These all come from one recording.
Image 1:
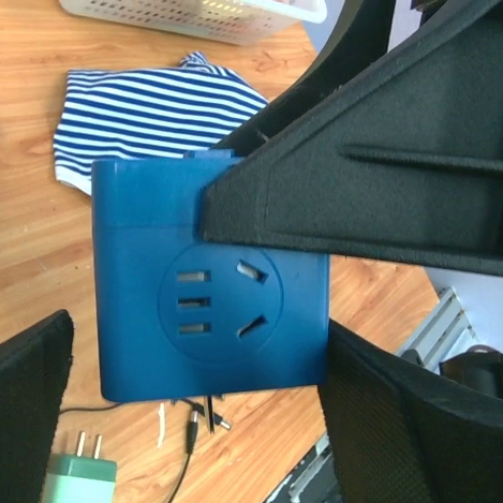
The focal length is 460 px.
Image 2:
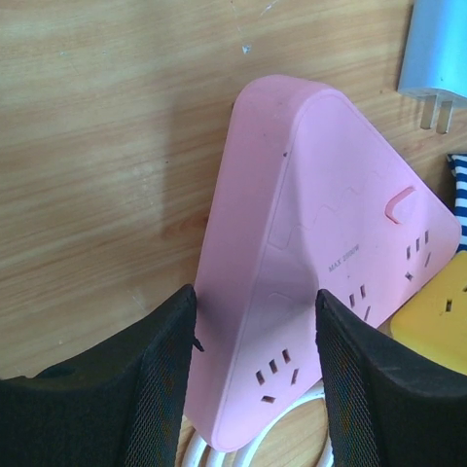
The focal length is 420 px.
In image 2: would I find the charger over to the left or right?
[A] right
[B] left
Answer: A
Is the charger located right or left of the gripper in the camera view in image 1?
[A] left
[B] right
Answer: A
